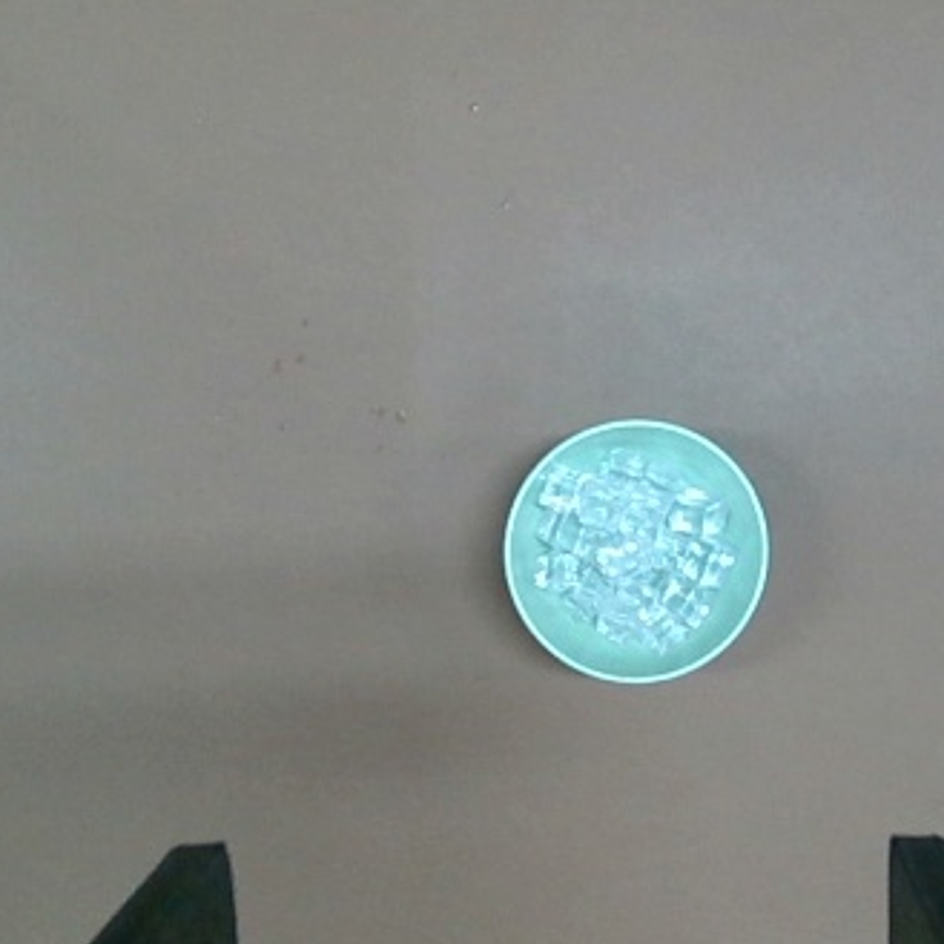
The left/right displacement of the green bowl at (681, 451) relative to the tool tip is 1.5 in to the right.
The forward offset of the green bowl from the gripper's fingertips along the gripper's pointing direction is 16.7 in.
